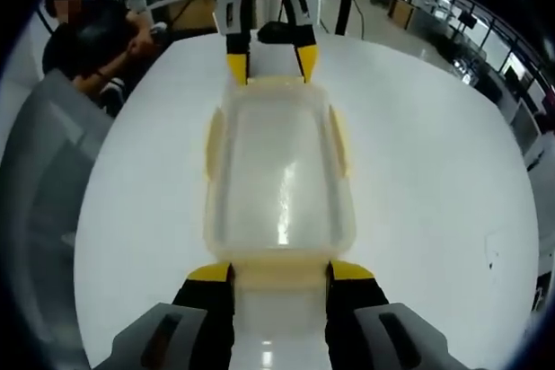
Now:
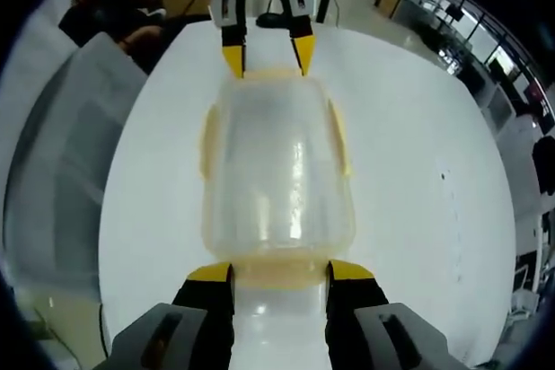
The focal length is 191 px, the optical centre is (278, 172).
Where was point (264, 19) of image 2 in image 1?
[269, 28]
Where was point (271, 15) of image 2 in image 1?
[277, 24]
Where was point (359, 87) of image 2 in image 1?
[408, 143]
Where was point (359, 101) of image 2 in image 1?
[410, 171]
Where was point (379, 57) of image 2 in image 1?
[421, 84]
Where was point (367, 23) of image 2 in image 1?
[383, 36]
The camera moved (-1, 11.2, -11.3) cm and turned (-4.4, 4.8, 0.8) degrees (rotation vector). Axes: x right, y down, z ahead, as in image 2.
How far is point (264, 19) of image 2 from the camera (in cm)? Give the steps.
In image 1: (269, 28)
Lens distortion: too large to triangulate
Depth by eye: about 37.5 cm
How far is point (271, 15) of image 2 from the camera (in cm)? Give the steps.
In image 1: (277, 24)
Lens distortion: too large to triangulate
Depth by eye: about 37.3 cm
